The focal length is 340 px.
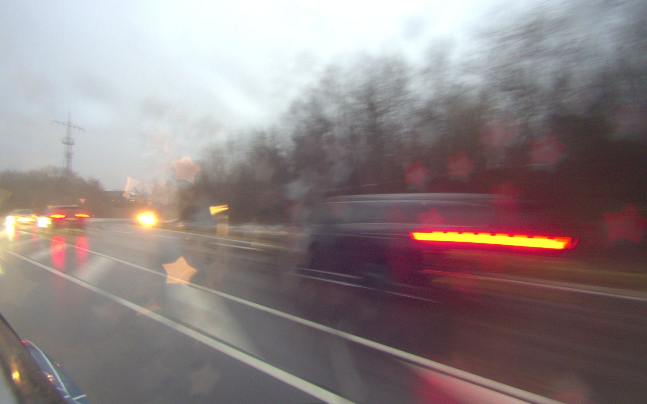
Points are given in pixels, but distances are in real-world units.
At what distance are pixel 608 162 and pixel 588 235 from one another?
11552mm

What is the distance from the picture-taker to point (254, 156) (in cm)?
2616

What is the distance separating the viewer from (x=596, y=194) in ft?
37.9

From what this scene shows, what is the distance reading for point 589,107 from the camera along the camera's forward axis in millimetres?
12321

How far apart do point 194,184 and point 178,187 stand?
5.45 meters

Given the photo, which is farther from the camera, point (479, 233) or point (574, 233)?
point (479, 233)

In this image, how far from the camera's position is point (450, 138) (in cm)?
1491

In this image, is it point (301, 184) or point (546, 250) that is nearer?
point (546, 250)

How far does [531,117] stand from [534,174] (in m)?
1.93

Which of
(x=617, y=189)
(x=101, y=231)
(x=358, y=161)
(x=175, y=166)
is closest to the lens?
(x=617, y=189)

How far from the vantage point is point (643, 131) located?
1173 cm

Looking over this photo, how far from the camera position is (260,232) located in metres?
19.9

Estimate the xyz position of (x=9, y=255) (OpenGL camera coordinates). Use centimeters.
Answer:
(-1003, -171, -1092)

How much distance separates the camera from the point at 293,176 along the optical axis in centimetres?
2097

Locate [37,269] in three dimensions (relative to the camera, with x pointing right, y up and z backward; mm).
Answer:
(-7026, -1666, -8395)

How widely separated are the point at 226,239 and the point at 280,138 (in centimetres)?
2213

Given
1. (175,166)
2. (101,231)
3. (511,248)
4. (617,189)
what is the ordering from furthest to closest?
(175,166)
(101,231)
(617,189)
(511,248)

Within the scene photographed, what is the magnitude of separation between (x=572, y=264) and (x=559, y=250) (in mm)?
171

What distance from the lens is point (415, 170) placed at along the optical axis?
15.4 m

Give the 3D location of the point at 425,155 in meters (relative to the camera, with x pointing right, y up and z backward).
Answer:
(4.94, 2.04, -15.57)

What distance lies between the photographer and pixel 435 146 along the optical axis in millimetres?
15199

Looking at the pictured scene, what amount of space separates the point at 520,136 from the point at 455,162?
4089 mm

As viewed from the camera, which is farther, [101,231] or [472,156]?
[101,231]
